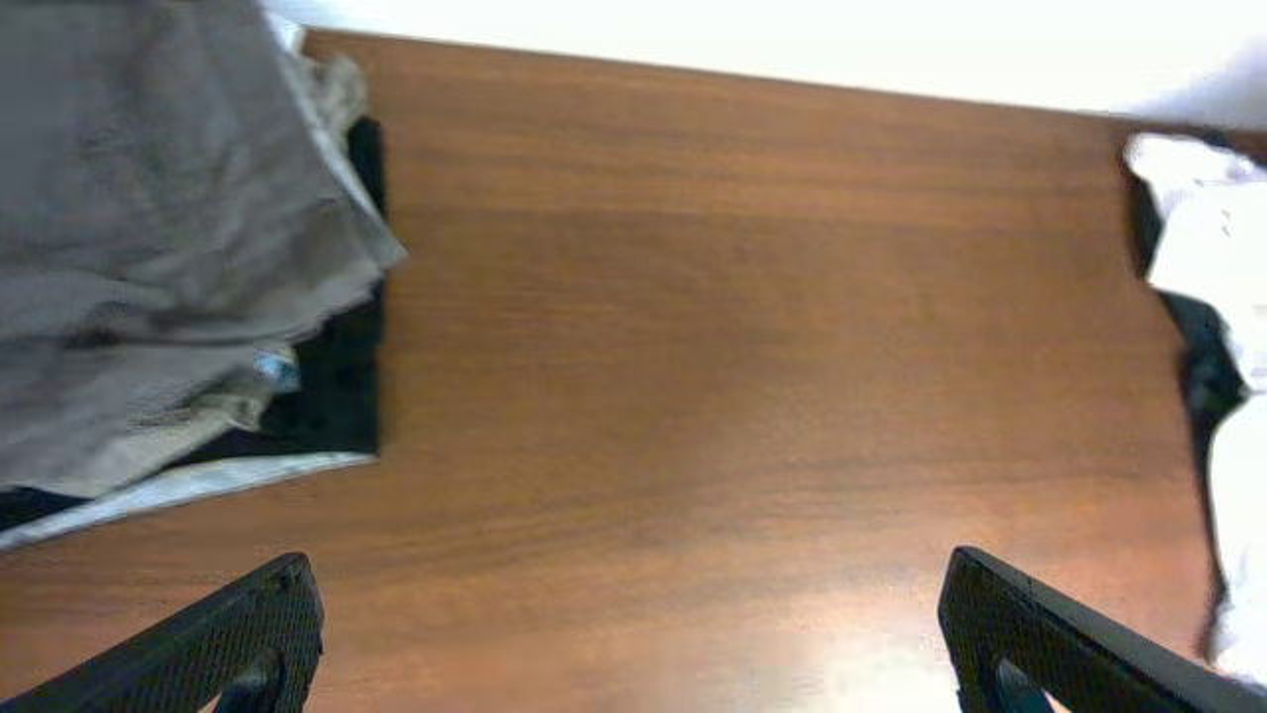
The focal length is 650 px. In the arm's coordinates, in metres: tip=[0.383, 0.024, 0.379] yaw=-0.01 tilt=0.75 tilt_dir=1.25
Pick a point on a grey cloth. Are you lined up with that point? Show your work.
Grey cloth: pixel (191, 244)
Spot straight below the gripper: (480, 532)
Error right in the picture ≈ -0.185 m
Error up in the picture ≈ 0.165 m
Picture right, in the arm's axes = (cos(yaw), sin(yaw)) = (cos(-0.01), sin(-0.01)) = (1.000, -0.010)
Picture up, in the arm's axes = (-sin(yaw), cos(yaw)) = (0.010, 1.000)
Move = error right · picture right + error up · picture up = -0.185 · (1.000, -0.010) + 0.165 · (0.010, 1.000) = (-0.183, 0.167) m
Goal = tip + move = (0.383, 0.024) + (-0.183, 0.167) = (0.200, 0.191) m
Distance to move = √((-0.183)² + 0.167²) = 0.248 m
Lined up (within 0.02 m)? 0.248 ≥ 0.02, so no
